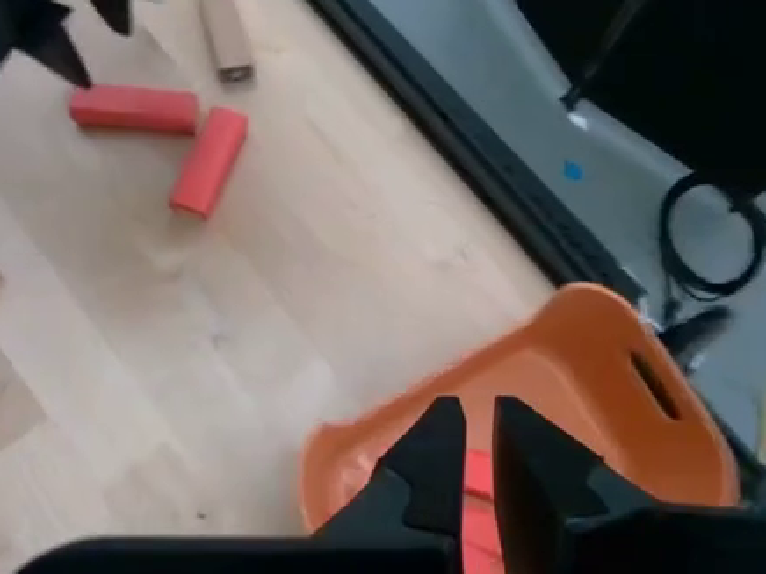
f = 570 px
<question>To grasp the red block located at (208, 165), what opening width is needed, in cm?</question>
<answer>Approx. 2.6 cm</answer>
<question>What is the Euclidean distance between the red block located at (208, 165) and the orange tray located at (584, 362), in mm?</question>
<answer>Approx. 268 mm</answer>
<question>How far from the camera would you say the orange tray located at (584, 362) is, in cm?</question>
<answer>Approx. 35.6 cm</answer>
